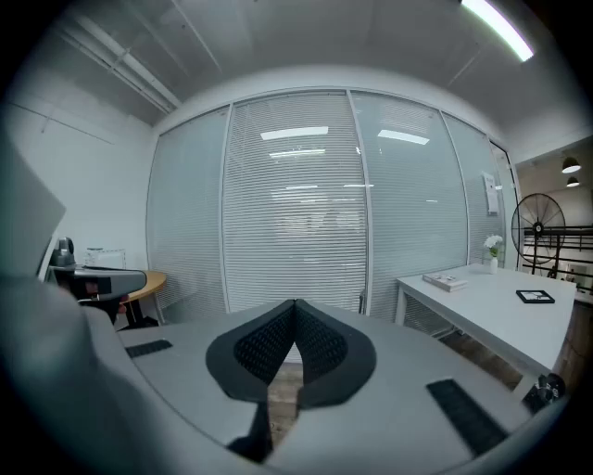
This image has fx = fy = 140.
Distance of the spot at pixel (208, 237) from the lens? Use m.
0.923 m.
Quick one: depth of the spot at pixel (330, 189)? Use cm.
85.7 cm.
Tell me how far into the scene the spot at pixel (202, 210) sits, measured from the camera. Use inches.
36.4 in.
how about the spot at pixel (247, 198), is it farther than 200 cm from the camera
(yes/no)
No.
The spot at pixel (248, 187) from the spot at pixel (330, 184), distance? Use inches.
21.5 in.
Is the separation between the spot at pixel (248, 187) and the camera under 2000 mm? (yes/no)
Yes.
